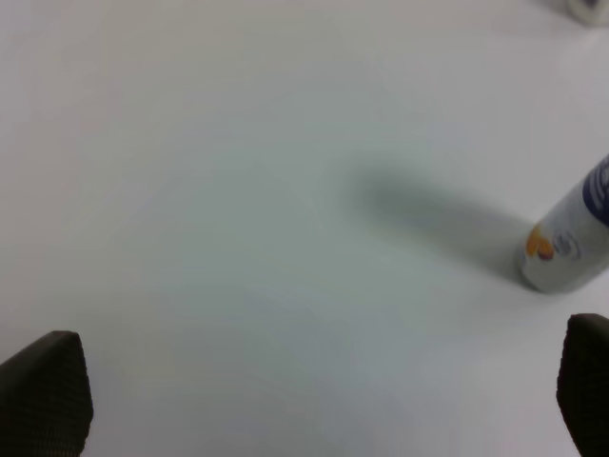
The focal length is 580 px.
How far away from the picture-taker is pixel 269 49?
1.540 feet

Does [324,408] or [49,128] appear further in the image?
[49,128]

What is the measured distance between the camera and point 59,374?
0.351ft

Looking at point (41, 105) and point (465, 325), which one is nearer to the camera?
point (465, 325)

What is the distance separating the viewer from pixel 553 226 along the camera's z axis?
1.135ft

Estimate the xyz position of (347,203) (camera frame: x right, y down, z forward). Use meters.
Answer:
(0.029, -0.019, 0.414)

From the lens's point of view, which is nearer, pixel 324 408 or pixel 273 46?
pixel 324 408

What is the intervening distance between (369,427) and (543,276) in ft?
0.473

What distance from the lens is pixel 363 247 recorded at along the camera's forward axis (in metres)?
0.401

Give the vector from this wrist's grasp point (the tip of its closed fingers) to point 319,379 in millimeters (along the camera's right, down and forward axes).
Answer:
(4, 65, 242)

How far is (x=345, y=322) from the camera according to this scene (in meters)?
0.378

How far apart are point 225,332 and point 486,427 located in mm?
171

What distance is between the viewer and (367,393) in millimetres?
360

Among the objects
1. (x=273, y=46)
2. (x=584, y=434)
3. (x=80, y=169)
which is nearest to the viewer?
(x=584, y=434)

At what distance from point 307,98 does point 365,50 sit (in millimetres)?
69

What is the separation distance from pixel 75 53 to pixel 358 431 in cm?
34.9

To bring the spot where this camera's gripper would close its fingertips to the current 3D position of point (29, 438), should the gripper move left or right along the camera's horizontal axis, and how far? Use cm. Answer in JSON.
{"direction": "left", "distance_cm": 5.0}

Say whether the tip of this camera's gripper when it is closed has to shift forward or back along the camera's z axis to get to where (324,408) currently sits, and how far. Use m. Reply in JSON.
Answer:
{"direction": "forward", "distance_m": 0.235}

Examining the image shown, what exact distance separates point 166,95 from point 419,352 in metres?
0.264

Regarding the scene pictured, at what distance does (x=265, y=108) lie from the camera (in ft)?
1.461

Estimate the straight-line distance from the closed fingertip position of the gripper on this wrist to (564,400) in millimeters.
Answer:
50

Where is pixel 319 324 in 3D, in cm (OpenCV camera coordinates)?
(0.8, 6.1, 37.6)

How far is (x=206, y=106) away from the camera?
1.451ft

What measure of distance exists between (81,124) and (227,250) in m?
0.149

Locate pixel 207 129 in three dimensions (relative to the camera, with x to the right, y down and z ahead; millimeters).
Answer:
(-74, -75, 434)

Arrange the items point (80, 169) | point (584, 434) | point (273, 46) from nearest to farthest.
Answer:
point (584, 434) → point (80, 169) → point (273, 46)

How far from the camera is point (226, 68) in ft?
1.506
